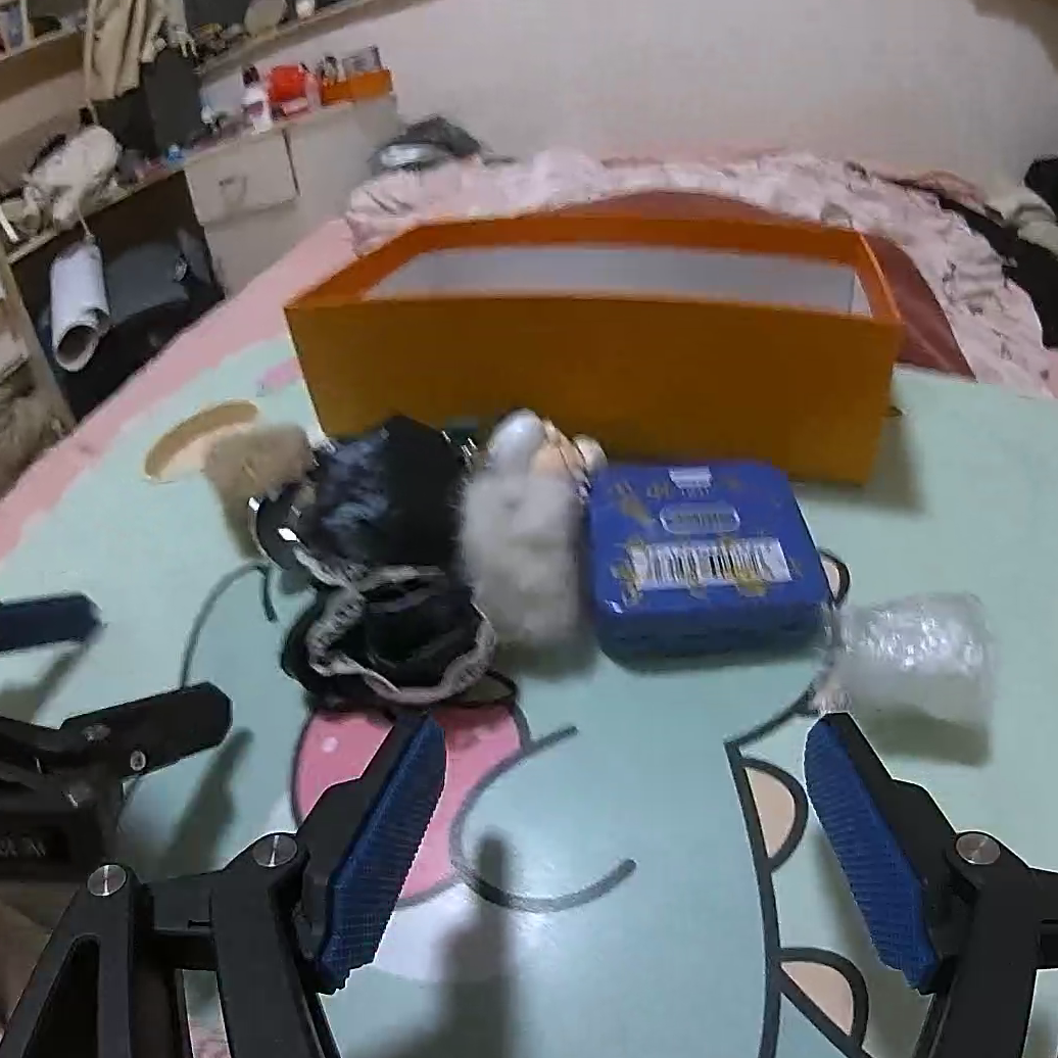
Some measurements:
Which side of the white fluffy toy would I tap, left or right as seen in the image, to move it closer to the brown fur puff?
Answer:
right
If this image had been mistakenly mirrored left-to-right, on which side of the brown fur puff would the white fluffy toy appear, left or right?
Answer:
left
